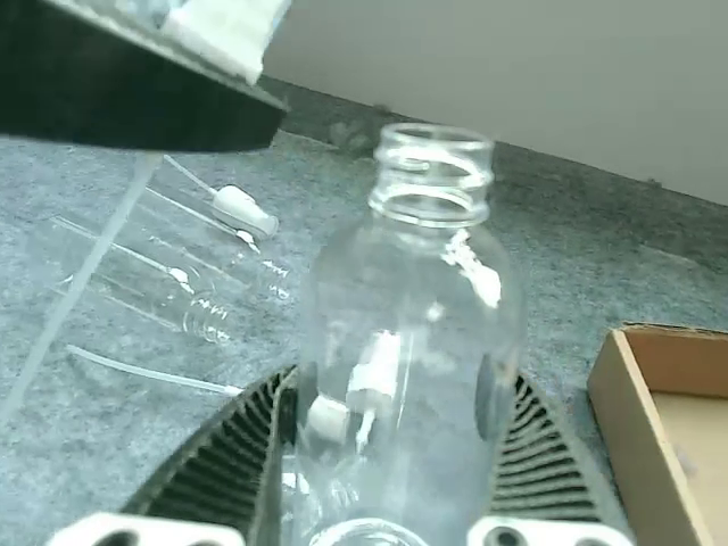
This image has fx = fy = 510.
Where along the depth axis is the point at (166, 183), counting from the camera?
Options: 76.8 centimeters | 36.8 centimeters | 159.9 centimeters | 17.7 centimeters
36.8 centimeters
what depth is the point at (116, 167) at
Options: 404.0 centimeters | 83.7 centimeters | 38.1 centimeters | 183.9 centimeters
38.1 centimeters
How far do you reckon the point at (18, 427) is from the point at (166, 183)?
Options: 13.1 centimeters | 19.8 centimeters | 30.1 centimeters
19.8 centimeters
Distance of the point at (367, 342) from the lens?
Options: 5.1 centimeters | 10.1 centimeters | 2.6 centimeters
10.1 centimeters
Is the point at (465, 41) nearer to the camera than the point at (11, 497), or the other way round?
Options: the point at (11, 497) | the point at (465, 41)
the point at (11, 497)
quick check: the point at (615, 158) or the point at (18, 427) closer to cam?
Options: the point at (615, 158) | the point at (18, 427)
the point at (18, 427)
